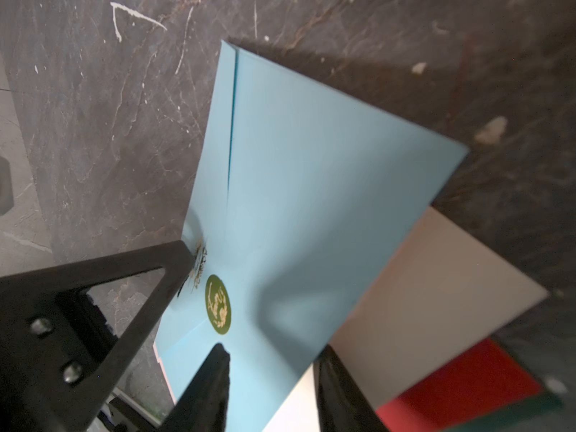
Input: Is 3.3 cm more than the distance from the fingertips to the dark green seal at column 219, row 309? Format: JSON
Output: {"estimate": false}
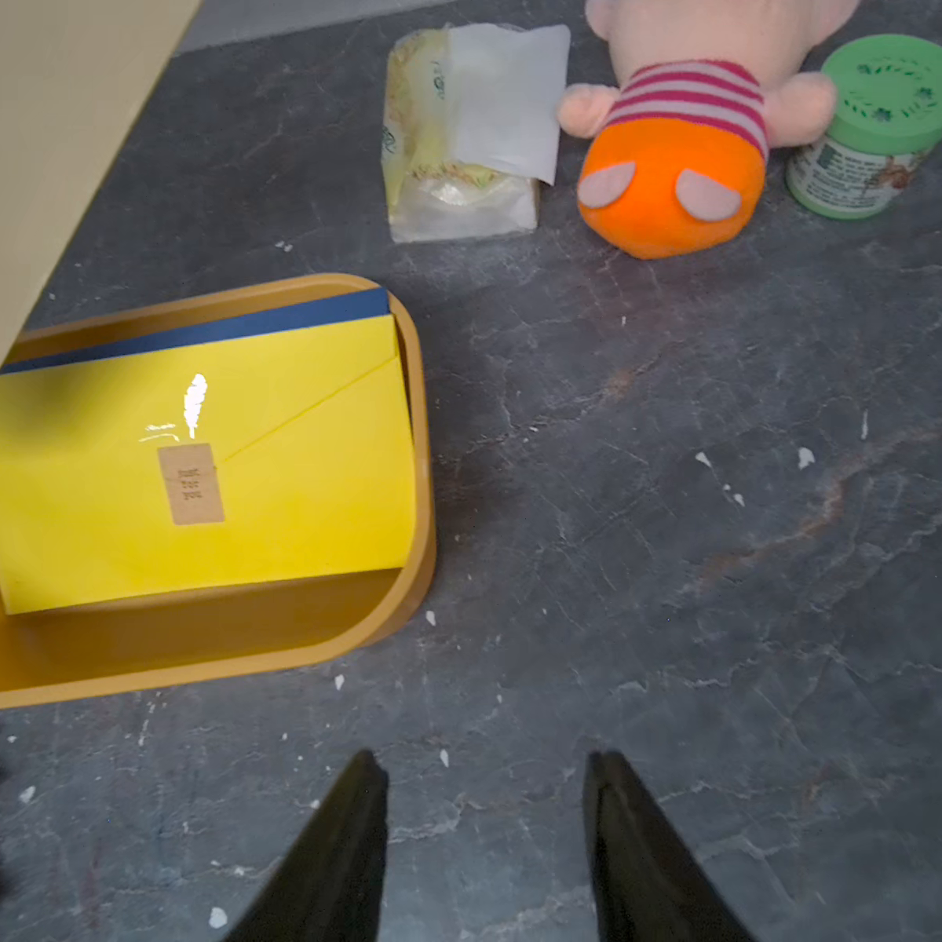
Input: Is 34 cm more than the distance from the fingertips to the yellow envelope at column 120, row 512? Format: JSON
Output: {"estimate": true}
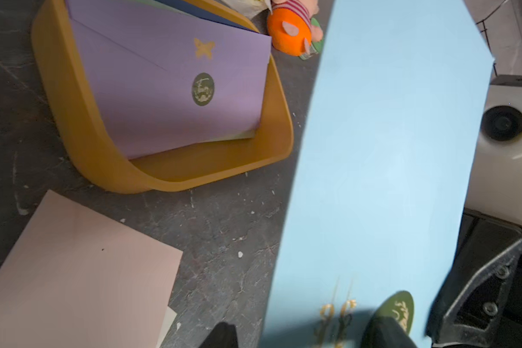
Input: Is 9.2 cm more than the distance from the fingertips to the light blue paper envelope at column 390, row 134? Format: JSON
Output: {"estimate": true}
